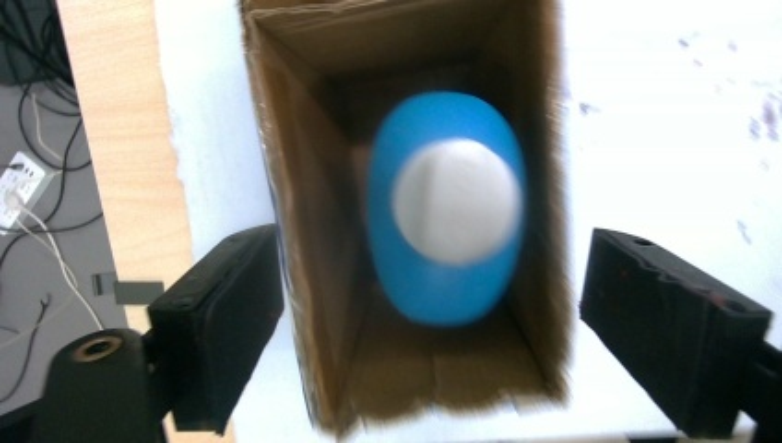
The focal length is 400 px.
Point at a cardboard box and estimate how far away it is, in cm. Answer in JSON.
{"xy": [343, 56], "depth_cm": 19.9}
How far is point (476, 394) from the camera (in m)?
0.148
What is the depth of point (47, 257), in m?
1.104
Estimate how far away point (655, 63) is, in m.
0.280
